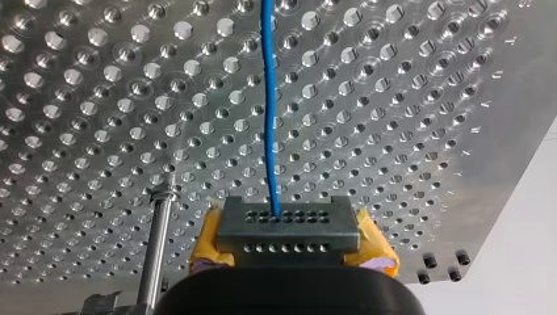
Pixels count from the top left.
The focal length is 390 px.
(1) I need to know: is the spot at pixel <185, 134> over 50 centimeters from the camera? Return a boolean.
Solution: False
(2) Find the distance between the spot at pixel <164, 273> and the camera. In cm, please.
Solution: The spot at pixel <164, 273> sits about 34.8 centimeters away.
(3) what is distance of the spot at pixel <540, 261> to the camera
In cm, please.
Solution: Depth: 78.0 centimeters.
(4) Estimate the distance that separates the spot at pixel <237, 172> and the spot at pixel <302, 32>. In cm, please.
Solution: It's about 10.5 centimeters.
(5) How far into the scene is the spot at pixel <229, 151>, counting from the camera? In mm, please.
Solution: Its depth is about 248 millimeters.
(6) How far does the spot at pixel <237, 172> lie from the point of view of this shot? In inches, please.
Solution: That's 10.3 inches.
